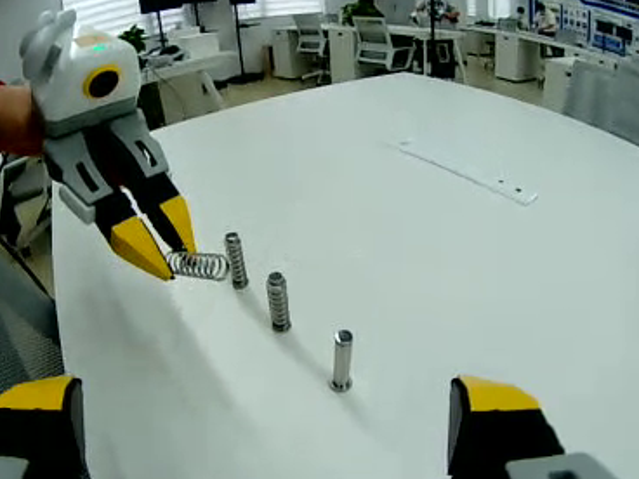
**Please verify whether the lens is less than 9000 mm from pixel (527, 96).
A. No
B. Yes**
B

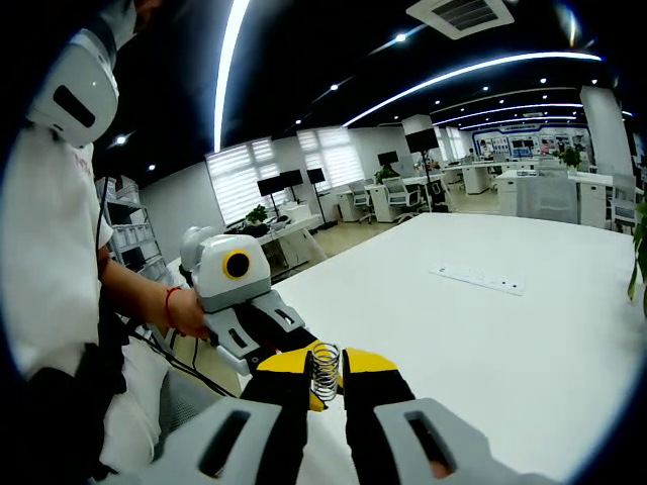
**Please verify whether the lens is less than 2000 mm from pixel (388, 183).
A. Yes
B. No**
B

